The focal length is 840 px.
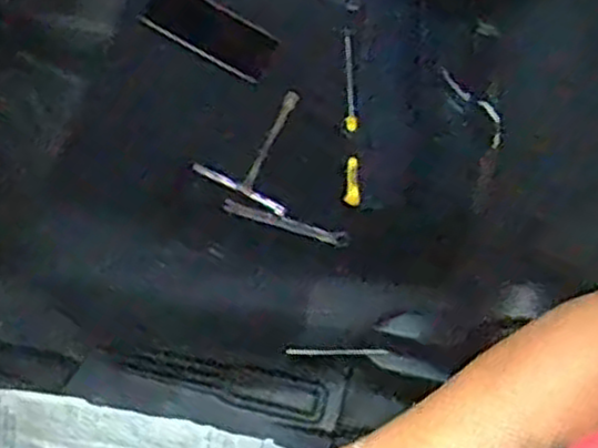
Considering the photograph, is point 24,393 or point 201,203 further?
point 24,393

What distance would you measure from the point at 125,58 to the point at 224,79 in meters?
0.119

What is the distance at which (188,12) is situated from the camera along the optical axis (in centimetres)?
102.4

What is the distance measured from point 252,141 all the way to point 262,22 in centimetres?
16.0

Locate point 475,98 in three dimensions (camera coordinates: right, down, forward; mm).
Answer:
(213, -152, 1016)

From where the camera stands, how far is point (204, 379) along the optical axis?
110.0cm

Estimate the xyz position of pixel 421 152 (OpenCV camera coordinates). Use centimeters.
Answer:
(14.9, -8.7, 102.6)

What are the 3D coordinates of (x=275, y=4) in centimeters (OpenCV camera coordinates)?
(-2.9, -27.4, 104.8)

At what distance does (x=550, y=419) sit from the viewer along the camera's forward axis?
0.474 metres

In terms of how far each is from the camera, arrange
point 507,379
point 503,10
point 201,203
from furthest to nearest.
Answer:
point 503,10 → point 201,203 → point 507,379

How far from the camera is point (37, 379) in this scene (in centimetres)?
108.2

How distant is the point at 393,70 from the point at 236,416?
0.481m

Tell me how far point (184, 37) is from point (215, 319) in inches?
13.51

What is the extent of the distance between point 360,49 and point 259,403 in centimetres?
47.0

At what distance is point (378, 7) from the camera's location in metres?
1.060

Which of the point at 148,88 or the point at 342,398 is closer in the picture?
the point at 148,88

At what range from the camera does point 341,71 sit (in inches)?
40.73

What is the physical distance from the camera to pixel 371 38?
1052 millimetres

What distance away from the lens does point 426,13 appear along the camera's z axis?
3.537 ft

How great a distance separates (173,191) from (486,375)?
0.536 metres

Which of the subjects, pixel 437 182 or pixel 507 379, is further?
pixel 437 182

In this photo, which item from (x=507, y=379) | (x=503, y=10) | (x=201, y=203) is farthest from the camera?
(x=503, y=10)

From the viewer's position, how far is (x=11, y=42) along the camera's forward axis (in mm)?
957
